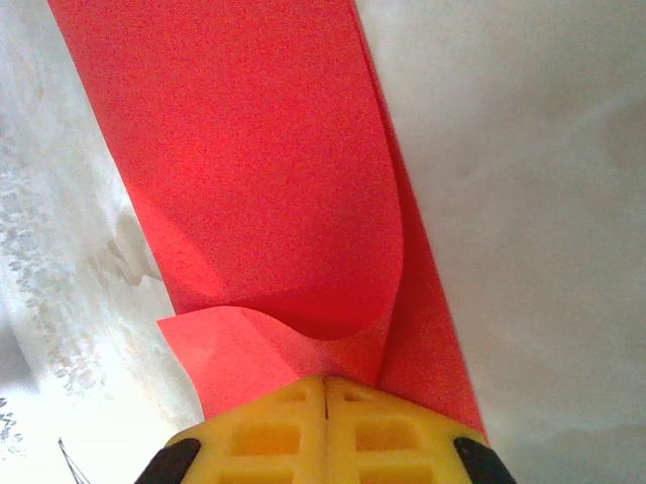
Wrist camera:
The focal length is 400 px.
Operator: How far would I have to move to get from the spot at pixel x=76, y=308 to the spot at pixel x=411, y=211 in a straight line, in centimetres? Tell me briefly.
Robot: From the spot at pixel x=76, y=308 to the spot at pixel x=411, y=211 it is 24.7 centimetres.
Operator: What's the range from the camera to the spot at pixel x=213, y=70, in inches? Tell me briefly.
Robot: The spot at pixel x=213, y=70 sits 3.3 inches from the camera.
